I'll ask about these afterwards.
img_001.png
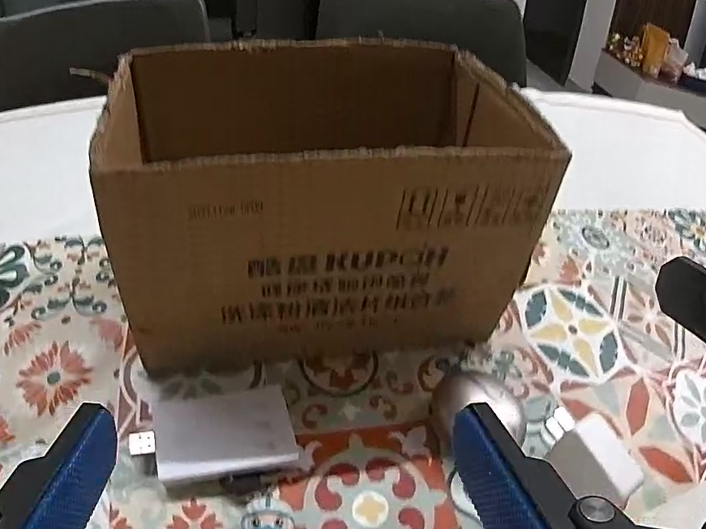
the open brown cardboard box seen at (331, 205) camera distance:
21 centimeters
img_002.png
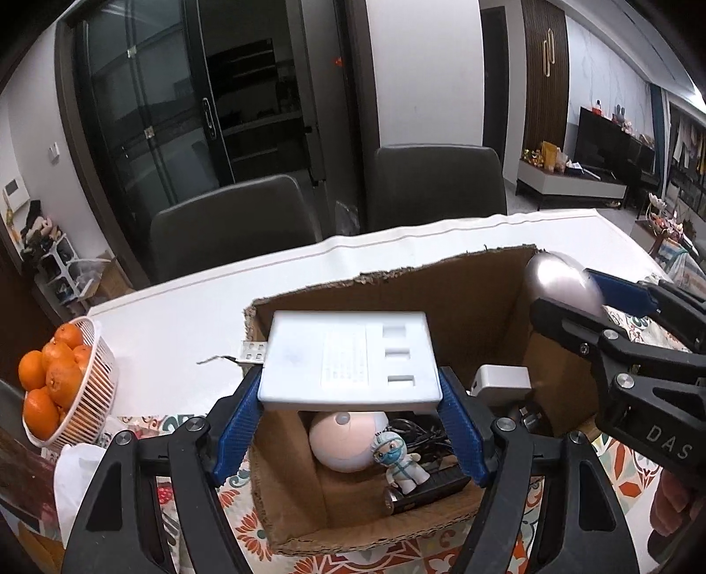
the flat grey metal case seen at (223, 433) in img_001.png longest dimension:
7 centimeters
